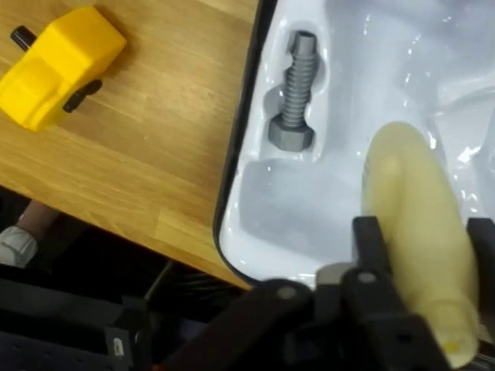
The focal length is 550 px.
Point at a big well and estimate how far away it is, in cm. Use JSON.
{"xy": [425, 14], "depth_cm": 22.0}
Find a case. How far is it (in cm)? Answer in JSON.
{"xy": [291, 215], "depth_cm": 25.7}
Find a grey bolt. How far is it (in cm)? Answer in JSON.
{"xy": [297, 92], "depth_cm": 22.5}
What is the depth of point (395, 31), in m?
0.22
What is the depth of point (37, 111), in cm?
26.3
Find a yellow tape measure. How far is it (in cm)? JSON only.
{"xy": [62, 69], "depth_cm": 25.6}
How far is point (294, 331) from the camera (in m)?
0.11
